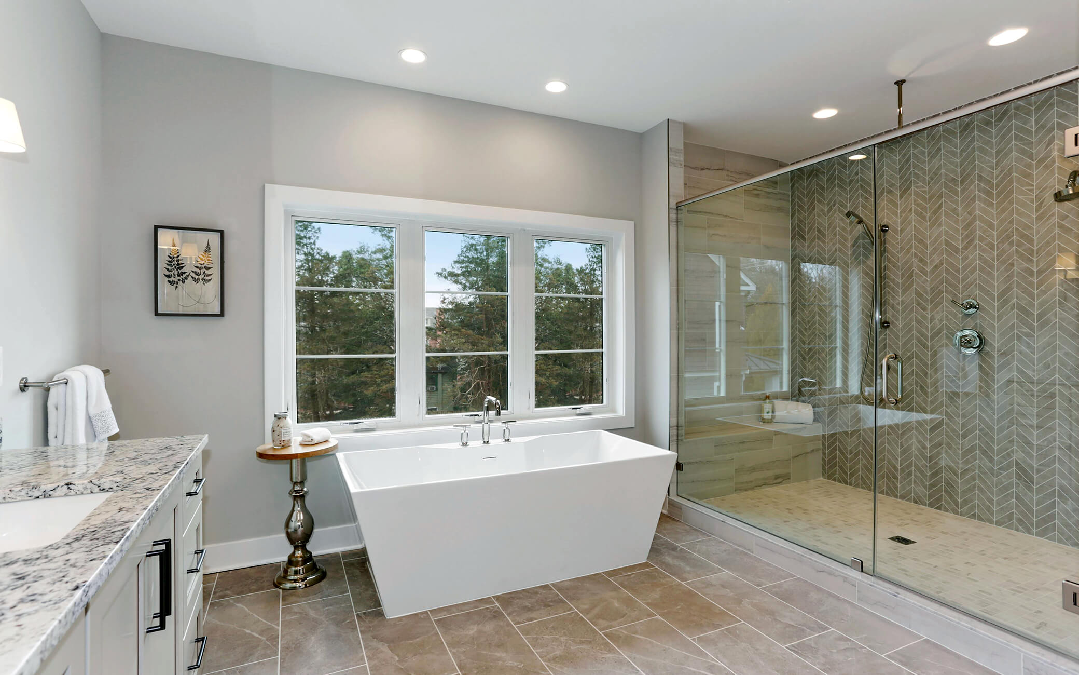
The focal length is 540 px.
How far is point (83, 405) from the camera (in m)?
2.09
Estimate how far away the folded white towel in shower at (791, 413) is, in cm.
316.8
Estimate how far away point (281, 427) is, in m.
2.79
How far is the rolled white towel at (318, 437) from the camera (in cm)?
284.6
